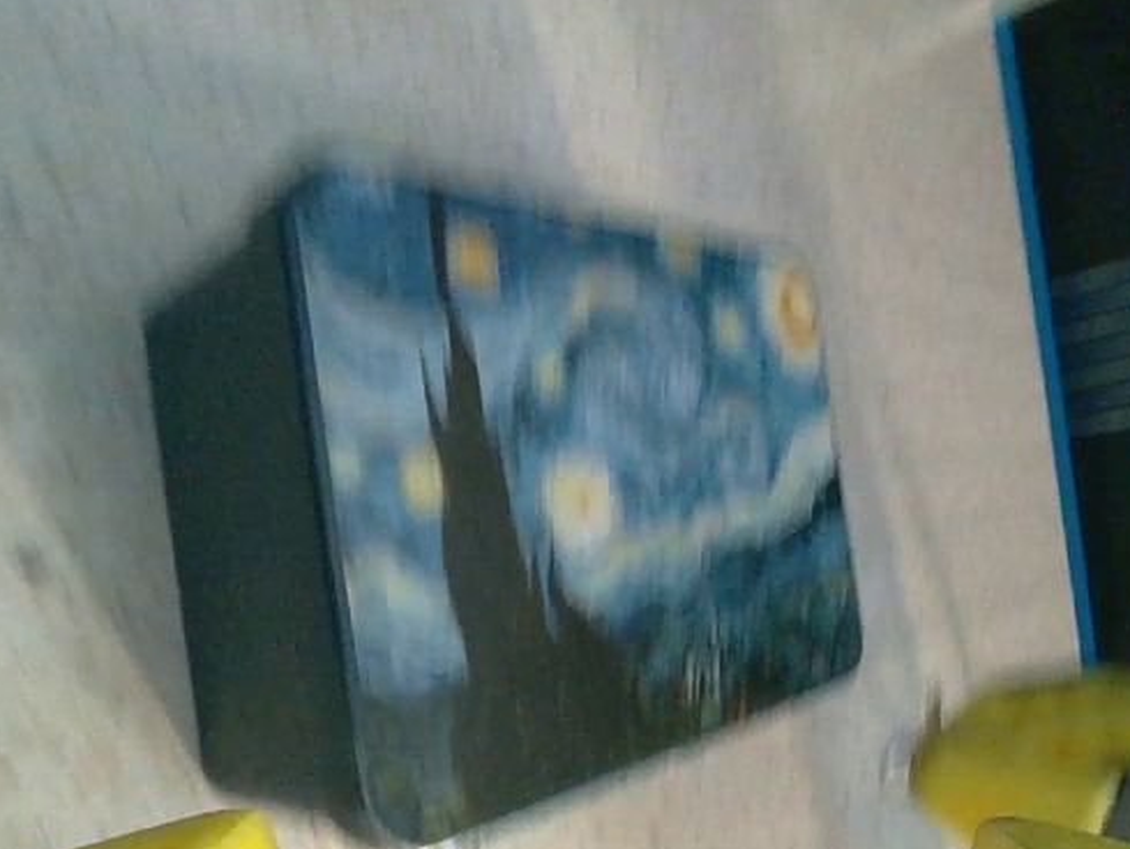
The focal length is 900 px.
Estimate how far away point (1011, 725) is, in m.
0.21
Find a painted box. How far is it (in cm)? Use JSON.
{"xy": [503, 474], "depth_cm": 17.9}
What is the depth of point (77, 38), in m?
0.20
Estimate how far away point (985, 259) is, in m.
0.60
